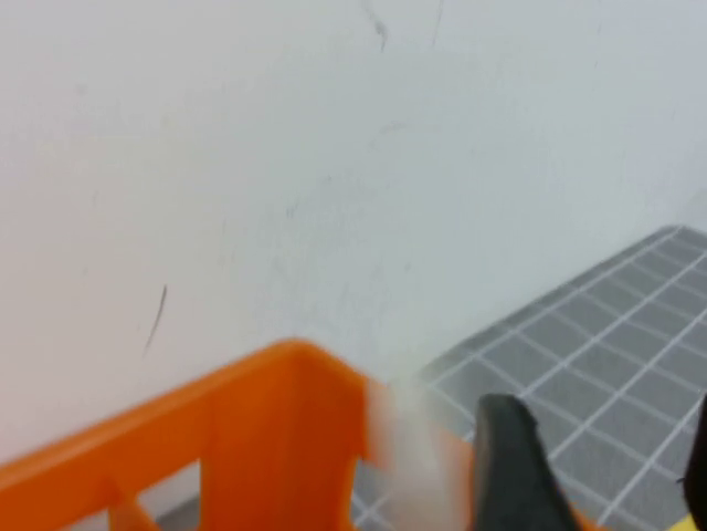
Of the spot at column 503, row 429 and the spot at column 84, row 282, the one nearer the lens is the spot at column 503, row 429.
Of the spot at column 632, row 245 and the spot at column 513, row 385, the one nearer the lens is the spot at column 513, row 385.
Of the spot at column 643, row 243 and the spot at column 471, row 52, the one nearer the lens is the spot at column 471, row 52.
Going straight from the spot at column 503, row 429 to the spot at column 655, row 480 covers 0.354 m.
